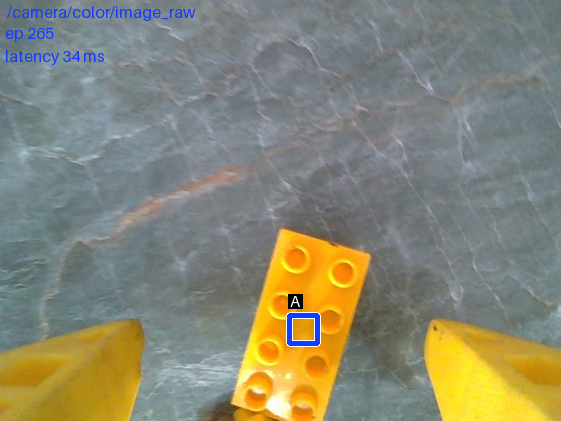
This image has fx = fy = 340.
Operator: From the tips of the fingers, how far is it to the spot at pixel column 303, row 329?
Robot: 2.2 centimetres
